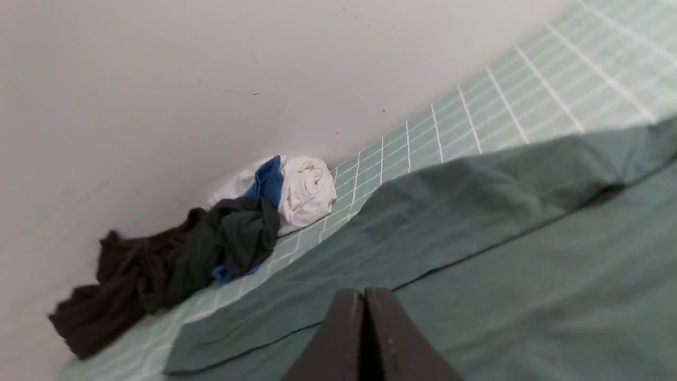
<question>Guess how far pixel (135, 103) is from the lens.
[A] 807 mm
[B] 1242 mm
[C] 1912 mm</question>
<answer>[A]</answer>
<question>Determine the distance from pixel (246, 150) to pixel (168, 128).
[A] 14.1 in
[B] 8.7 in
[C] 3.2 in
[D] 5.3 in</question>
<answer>[D]</answer>
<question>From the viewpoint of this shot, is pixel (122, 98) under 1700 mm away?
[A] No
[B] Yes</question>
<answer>[B]</answer>
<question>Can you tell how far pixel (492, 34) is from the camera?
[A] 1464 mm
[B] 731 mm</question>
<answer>[B]</answer>
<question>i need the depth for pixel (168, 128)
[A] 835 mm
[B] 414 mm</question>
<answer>[A]</answer>
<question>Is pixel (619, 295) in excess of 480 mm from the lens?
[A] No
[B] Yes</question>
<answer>[A]</answer>
